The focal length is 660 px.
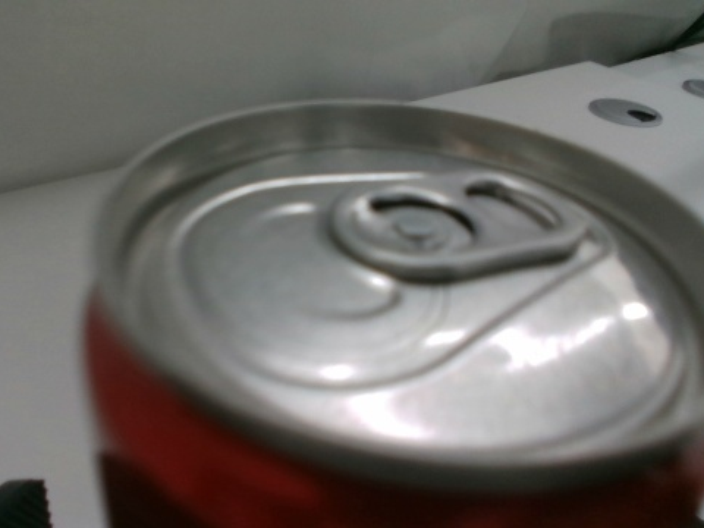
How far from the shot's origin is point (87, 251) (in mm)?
255

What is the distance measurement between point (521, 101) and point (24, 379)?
15.87 inches

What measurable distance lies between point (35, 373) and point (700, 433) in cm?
20.6

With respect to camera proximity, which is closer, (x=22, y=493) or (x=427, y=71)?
(x=22, y=493)

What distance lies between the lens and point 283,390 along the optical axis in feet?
0.715

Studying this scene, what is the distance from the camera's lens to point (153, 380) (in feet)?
0.713

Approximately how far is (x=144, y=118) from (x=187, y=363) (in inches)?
6.89

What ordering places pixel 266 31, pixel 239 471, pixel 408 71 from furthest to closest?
pixel 408 71, pixel 266 31, pixel 239 471

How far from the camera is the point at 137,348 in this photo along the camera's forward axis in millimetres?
224

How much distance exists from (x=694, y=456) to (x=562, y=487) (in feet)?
0.142

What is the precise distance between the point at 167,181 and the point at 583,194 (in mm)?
219

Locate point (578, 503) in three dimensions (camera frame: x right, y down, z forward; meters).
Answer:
(0.063, 0.067, 0.187)

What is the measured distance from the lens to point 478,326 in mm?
253

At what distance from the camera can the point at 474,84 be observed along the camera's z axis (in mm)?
588

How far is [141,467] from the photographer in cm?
19.0

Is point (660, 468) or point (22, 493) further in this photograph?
point (660, 468)

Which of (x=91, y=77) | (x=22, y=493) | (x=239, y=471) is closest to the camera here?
(x=22, y=493)

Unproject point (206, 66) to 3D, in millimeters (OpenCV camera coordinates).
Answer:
(-80, -108, 363)

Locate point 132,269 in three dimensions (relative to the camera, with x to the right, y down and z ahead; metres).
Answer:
(-0.085, 0.002, 0.256)

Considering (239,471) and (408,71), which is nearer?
(239,471)

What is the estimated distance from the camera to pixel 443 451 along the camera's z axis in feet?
0.658

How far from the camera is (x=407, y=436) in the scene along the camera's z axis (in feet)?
0.679

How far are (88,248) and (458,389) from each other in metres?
0.150
